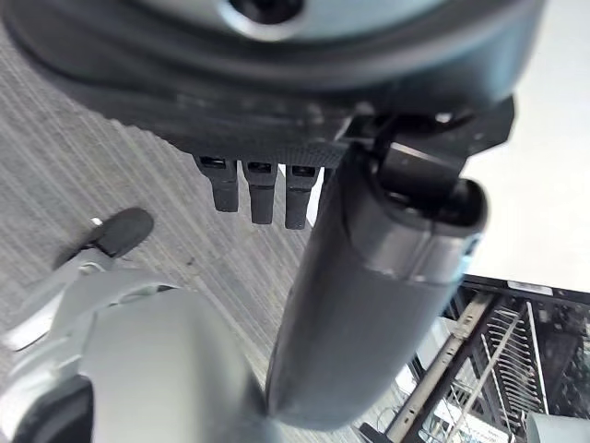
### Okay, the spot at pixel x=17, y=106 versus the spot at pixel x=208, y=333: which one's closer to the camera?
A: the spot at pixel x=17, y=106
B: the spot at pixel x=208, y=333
B

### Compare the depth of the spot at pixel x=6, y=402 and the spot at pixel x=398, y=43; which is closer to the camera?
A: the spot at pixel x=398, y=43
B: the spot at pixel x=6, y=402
A

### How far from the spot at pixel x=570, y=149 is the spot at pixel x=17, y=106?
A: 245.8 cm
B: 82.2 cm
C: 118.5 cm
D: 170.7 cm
B

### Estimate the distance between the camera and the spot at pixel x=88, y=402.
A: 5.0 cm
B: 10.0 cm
B

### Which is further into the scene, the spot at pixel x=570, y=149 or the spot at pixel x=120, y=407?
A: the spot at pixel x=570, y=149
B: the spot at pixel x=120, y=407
A

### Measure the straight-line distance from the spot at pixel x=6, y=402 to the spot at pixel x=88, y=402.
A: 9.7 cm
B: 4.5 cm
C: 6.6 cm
A

